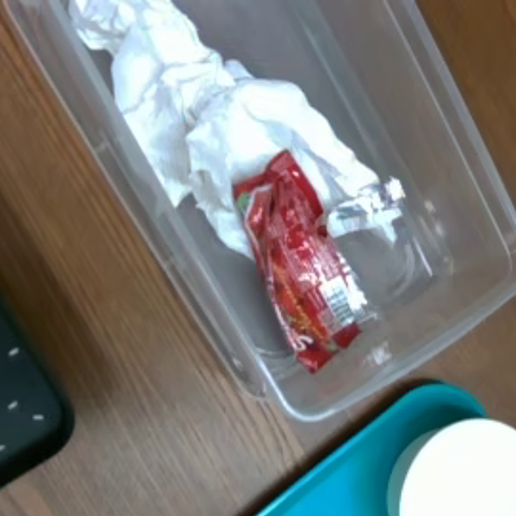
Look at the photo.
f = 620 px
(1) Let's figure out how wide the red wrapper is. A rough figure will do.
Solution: 0.05 m
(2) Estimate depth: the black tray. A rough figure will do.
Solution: 0.38 m
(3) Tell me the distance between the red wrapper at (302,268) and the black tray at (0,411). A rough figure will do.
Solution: 0.21 m
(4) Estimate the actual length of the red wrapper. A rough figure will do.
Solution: 0.13 m
